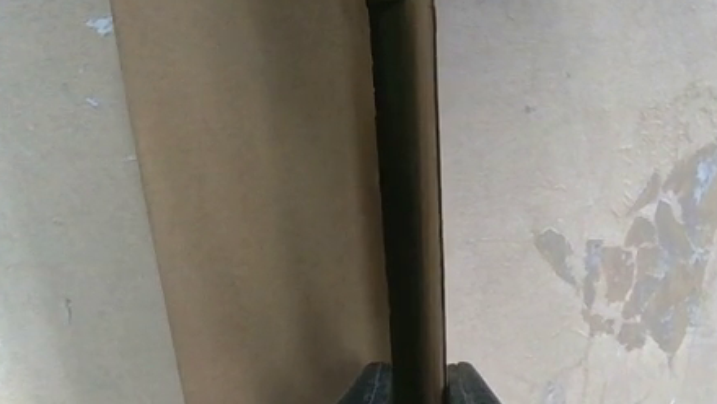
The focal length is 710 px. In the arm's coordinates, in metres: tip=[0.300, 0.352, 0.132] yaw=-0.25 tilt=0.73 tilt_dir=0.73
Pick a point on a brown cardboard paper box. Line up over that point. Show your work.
Brown cardboard paper box: pixel (266, 52)
Where the gripper would land: (376, 340)
Gap right in the image ≈ -0.022 m
Gap up in the image ≈ 0.065 m
Image right, in the arm's axes = (cos(yaw), sin(yaw)) = (cos(-0.25), sin(-0.25)) = (0.969, -0.247)
Image up, in the arm's axes = (-sin(yaw), cos(yaw)) = (0.247, 0.969)
Move = gap right * image right + gap up * image up = -0.022 * (0.969, -0.247) + 0.065 * (0.247, 0.969) = (-0.005, 0.068) m
Goal = tip + move = (0.300, 0.352) + (-0.005, 0.068) = (0.295, 0.420) m
Distance to move = sqrt((-0.005)^2 + 0.068^2) = 0.068 m
Lined up already (within 0.02 m)? 0.068 >= 0.02, so no
